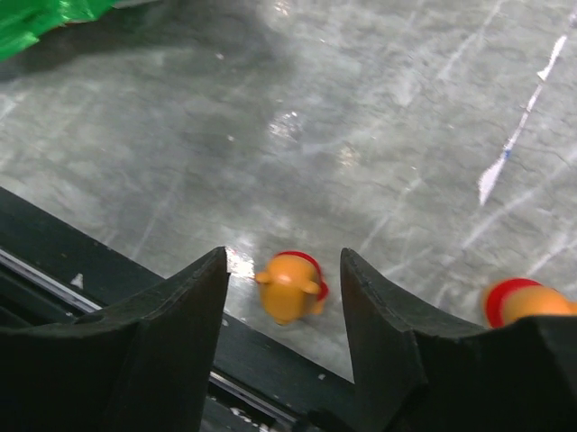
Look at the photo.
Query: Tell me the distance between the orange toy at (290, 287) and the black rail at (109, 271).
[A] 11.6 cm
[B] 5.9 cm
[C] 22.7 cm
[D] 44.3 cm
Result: [A] 11.6 cm
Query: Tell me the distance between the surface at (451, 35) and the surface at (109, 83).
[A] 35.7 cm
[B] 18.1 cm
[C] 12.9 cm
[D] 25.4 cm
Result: [B] 18.1 cm
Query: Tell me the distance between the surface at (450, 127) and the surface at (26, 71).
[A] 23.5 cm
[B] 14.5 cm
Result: [A] 23.5 cm
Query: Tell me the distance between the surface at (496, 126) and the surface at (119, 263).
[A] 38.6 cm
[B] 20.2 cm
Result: [B] 20.2 cm
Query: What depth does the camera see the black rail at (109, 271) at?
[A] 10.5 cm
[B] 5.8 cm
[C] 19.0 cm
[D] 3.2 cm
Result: [C] 19.0 cm
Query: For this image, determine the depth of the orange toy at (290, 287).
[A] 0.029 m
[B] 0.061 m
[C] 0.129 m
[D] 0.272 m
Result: [C] 0.129 m
